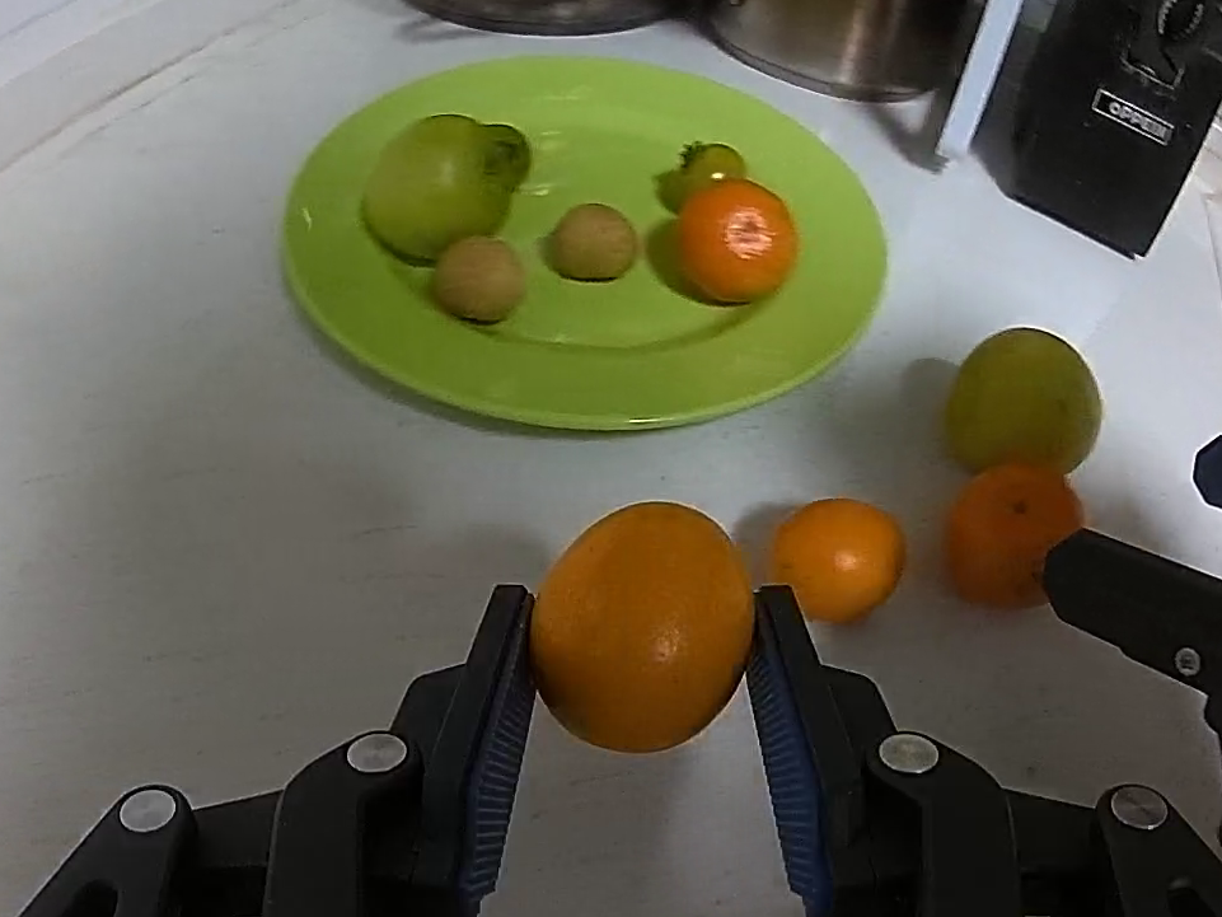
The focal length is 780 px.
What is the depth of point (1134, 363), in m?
0.288
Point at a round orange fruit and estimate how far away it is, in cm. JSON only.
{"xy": [646, 614], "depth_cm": 9.9}
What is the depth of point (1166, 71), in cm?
27.9
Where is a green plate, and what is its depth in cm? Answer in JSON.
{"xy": [624, 351], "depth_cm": 24.1}
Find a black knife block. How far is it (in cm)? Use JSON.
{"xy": [1112, 121], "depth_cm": 30.7}
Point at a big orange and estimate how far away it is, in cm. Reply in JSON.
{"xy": [1014, 511], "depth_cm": 18.8}
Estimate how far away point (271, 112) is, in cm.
33.1
